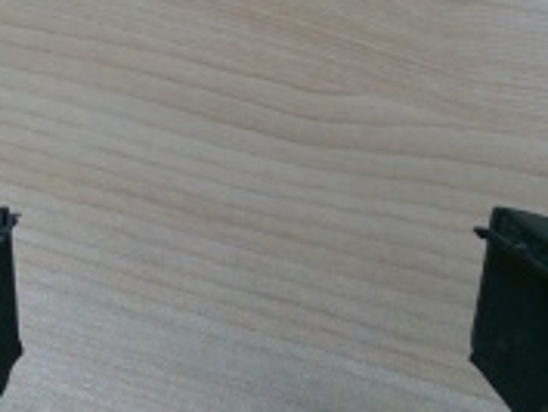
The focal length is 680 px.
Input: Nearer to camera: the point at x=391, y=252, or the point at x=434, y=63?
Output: point at x=391, y=252
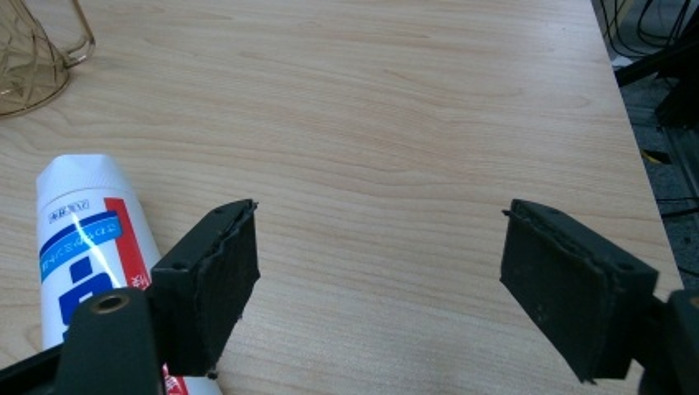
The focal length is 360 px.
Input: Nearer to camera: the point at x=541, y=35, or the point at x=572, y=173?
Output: point at x=572, y=173
